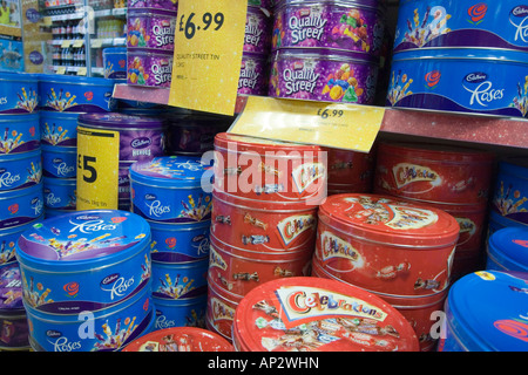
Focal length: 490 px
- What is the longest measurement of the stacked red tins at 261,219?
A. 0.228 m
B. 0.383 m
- B.
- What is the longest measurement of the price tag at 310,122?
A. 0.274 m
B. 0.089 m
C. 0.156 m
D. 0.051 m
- A.
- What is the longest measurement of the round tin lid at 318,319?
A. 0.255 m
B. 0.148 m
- A.
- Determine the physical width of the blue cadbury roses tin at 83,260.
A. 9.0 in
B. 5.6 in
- A.
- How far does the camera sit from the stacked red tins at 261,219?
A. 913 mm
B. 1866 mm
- A.
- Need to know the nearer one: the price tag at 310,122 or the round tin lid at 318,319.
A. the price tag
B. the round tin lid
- B.
